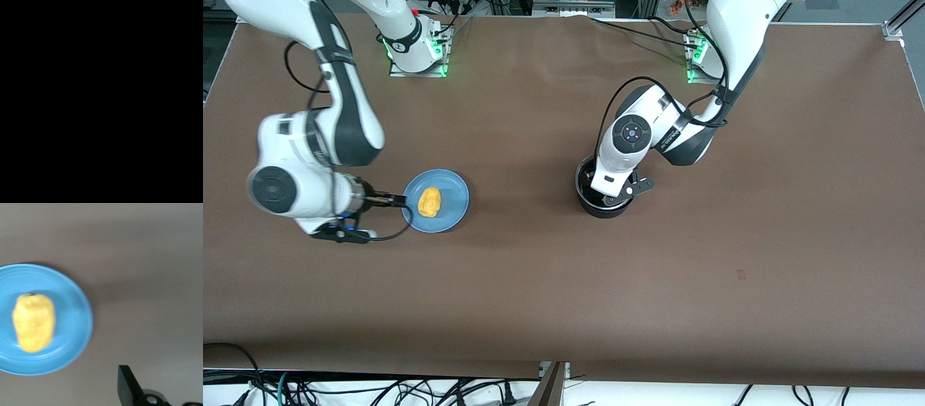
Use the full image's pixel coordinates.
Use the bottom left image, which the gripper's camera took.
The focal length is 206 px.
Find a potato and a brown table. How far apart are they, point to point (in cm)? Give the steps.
Potato: pixel (34, 322), depth ~ 28.3 cm
Brown table: pixel (156, 246), depth ~ 31.1 cm
Offset in the image plane ~ 21.2 cm
Depth offset = 31.1 - 28.3 = 2.8 cm
Total distance = sqrt(offset in the image plane**2 + depth offset**2) = sqrt(21.2**2 + 2.8**2) = 21.4 cm
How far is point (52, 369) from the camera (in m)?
0.36
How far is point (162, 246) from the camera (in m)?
0.31
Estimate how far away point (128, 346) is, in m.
0.38
